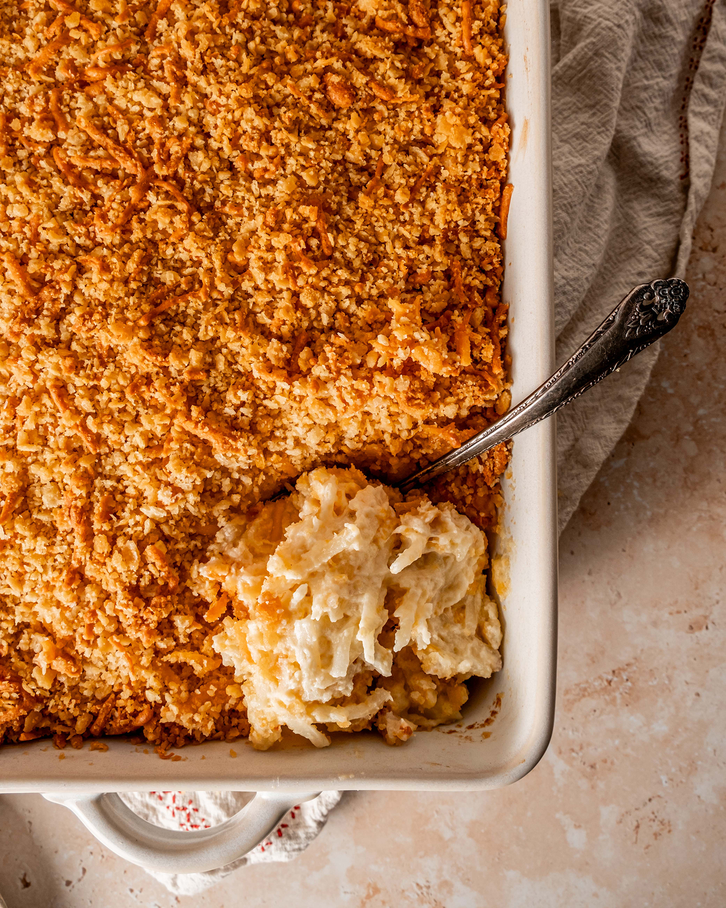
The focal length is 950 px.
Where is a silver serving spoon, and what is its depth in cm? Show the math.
Position in the image: (578, 370)
Endpoints: (404, 493), (687, 286)
Size in the image = sqrt((687 - 404)^2 + (493 - 286)^2) = 351 px
Real size ≈ 10.5 cm
Depth = focal length * real size / size in the image = 950 * 10.5 / 351 = 28.4 cm
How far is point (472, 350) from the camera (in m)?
0.31
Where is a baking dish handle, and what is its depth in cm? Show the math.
Position in the image: (179, 841)
Endpoints: (45, 797), (310, 800)
Size in the image = sqrt((310 - 45)^2 + (800 - 797)^2) = 265 px
Real size ≈ 9.4 cm
Depth = focal length * real size / size in the image = 950 * 9.4 / 265 = 33.7 cm
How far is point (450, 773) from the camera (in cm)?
30.1
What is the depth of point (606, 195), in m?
0.37
